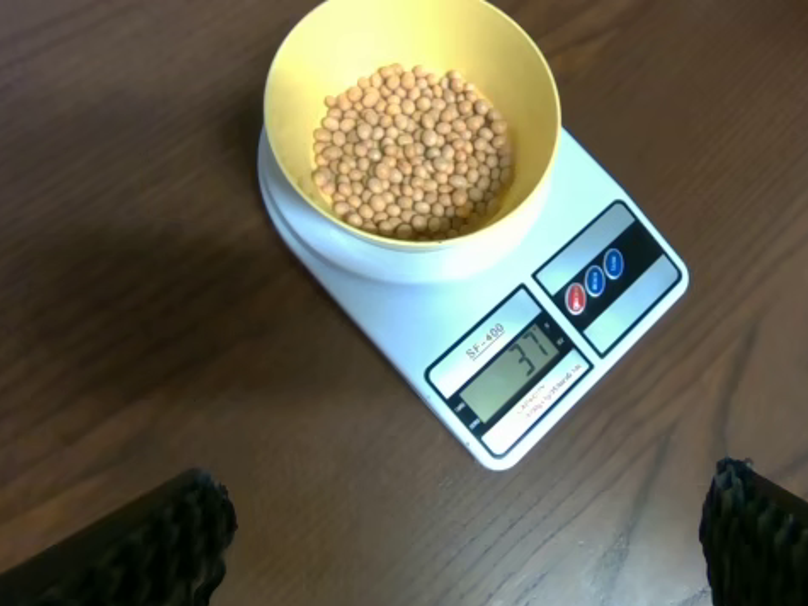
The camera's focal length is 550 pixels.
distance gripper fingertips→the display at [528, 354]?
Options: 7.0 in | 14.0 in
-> 7.0 in
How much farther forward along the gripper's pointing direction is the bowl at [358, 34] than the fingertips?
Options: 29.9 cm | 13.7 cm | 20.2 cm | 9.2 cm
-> 20.2 cm
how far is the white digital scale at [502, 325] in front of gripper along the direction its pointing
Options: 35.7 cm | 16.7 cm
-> 16.7 cm
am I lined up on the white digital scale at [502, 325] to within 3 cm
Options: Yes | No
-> No
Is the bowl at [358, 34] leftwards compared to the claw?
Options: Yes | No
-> Yes
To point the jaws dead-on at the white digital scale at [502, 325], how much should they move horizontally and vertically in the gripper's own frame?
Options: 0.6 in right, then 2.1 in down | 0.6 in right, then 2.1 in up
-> 0.6 in right, then 2.1 in down
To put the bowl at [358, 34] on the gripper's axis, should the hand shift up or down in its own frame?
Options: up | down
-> up
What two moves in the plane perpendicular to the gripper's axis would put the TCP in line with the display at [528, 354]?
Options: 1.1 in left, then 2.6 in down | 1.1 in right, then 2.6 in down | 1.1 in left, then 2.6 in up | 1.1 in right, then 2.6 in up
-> 1.1 in right, then 2.6 in down
